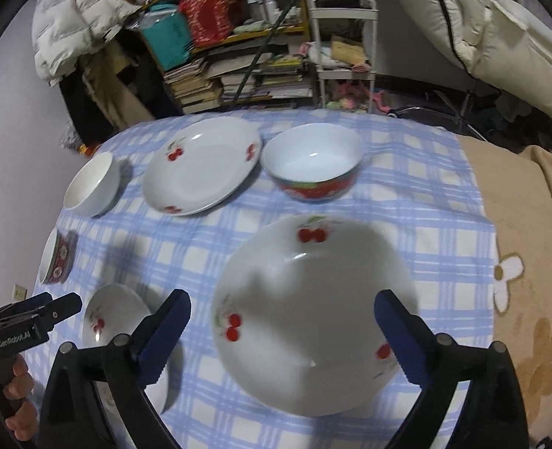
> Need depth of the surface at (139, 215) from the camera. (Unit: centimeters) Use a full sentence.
Along the camera's viewing axis, the surface at (139, 215) is 29.8 cm out.
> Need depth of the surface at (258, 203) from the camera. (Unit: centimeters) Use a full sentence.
Along the camera's viewing axis, the surface at (258, 203) is 27.2 cm out.
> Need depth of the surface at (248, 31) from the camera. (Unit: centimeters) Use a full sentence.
Along the camera's viewing axis, the surface at (248, 31) is 66.1 cm out.
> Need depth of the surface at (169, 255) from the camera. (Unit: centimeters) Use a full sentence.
Along the camera's viewing axis, the surface at (169, 255) is 26.2 cm out.
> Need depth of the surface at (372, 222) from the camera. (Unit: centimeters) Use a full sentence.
Along the camera's viewing axis, the surface at (372, 222) is 22.2 cm out.
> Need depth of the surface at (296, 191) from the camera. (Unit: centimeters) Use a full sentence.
Along the camera's viewing axis, the surface at (296, 191) is 21.7 cm out.
